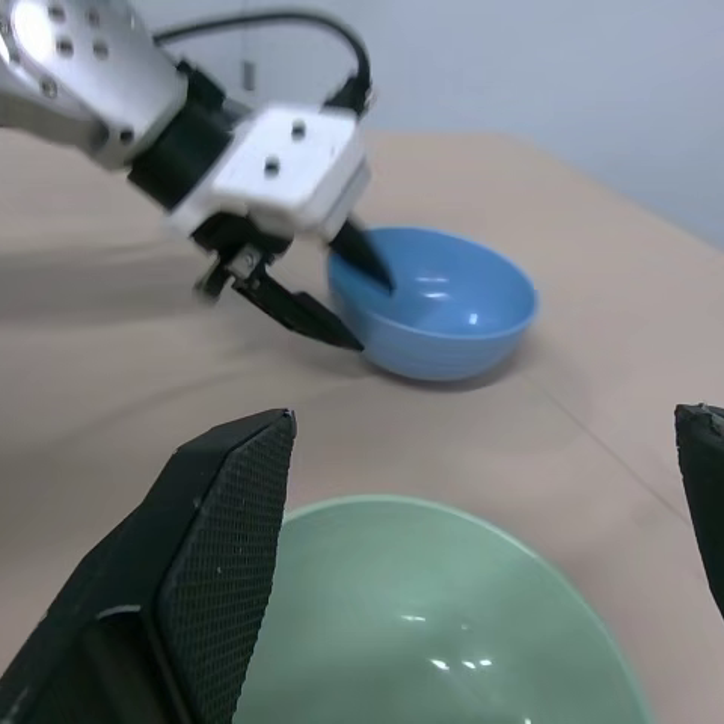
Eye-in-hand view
How wide is the blue bowl near <447, 309>, for grasping purposes?
Answer:
11.4cm
closer one? the blue bowl near <447, 309> / the green bowl near <421, 617>
Answer:
the green bowl
Please estimate how far the green bowl near <421, 617> lies from the blue bowl near <447, 309>.
Answer:
22.1cm
